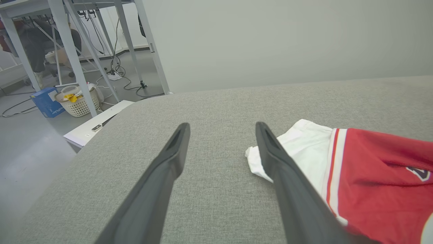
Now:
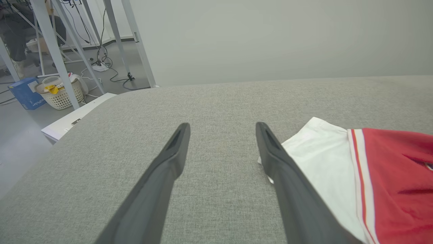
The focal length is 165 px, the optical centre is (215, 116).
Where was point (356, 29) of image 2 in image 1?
[362, 33]
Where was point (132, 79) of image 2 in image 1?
[145, 87]
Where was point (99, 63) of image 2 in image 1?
[113, 73]
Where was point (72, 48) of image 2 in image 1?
[87, 59]
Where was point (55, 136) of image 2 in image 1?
[77, 141]
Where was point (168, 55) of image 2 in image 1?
[182, 63]
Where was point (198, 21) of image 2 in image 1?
[209, 31]
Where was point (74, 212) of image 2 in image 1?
[112, 203]
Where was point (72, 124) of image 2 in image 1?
[92, 129]
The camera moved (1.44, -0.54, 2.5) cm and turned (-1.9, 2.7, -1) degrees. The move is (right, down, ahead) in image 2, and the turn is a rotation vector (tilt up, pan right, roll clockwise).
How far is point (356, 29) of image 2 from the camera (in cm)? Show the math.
Same point in image 1: (362, 33)
Lens distortion: too large to triangulate
Estimated depth ~ 47.5 cm
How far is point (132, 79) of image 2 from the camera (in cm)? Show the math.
Same point in image 1: (145, 87)
Lens distortion: small
Corrected for the turn = (145, 87) rotated by (1.9, -2.7, 1) degrees = (136, 79)
Disparity in x = 136 - 132 = 4 px, too small to triangulate
Estimated depth ~ 131.8 cm
